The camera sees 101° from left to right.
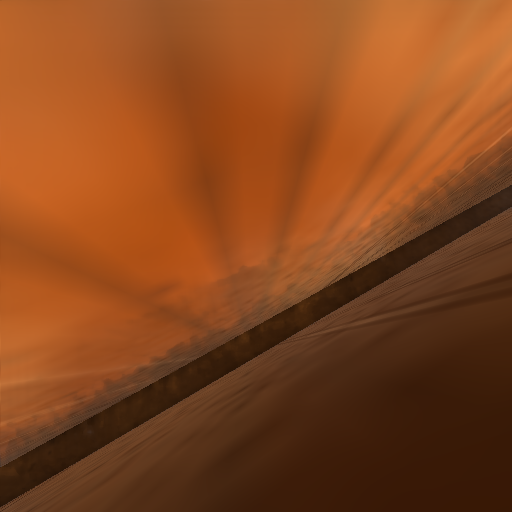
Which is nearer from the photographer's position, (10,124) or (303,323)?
(10,124)

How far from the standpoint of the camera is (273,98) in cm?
15.6

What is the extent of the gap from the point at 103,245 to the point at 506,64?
52.8 centimetres

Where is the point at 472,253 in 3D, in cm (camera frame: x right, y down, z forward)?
(48.5, -0.6, 46.7)

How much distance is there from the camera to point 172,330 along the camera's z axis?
1.861 feet

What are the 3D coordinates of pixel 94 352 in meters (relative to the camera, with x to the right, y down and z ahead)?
(-0.325, 0.194, 0.420)

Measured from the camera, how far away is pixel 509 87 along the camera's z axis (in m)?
0.327

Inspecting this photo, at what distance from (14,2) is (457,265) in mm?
614

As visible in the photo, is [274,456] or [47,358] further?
[47,358]

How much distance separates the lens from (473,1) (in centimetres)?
16.9

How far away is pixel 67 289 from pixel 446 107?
525 mm

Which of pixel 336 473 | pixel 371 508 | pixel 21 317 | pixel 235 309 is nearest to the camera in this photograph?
pixel 371 508

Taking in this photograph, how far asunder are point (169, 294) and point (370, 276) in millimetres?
1956

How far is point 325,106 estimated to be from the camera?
0.185 meters

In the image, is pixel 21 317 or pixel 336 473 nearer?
pixel 336 473

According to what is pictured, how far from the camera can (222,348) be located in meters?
1.631

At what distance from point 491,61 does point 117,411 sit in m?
2.173

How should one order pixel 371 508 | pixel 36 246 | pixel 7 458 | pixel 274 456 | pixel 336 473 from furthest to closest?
pixel 7 458 → pixel 36 246 → pixel 274 456 → pixel 336 473 → pixel 371 508

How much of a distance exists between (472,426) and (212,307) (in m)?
0.540

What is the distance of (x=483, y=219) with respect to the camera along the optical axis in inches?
86.39

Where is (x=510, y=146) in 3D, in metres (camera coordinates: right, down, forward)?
(0.835, -0.359, 0.685)

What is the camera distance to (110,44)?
9.6cm

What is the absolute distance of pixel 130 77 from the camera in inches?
4.28
